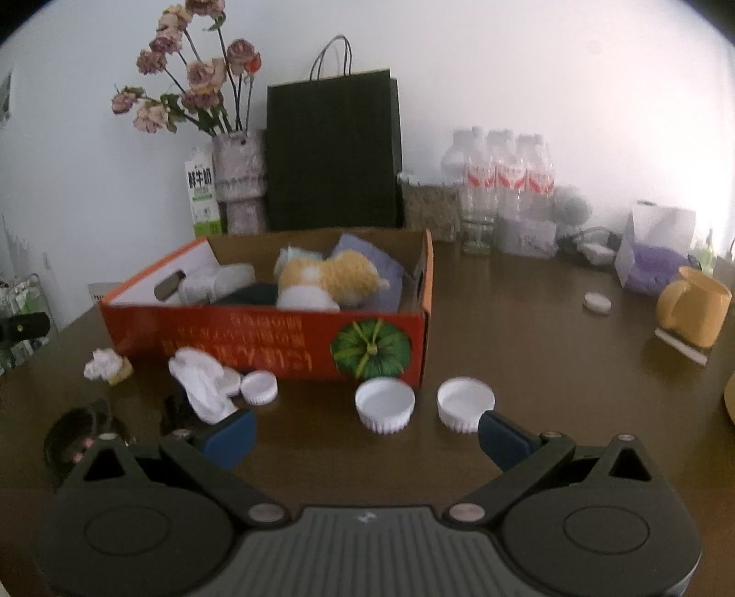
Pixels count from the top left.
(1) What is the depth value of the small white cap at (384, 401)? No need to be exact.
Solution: 9in.
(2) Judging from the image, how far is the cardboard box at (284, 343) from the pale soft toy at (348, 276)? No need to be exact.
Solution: 4in.
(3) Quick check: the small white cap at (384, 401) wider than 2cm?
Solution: Yep.
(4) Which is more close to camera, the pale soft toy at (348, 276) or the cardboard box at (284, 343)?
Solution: The cardboard box.
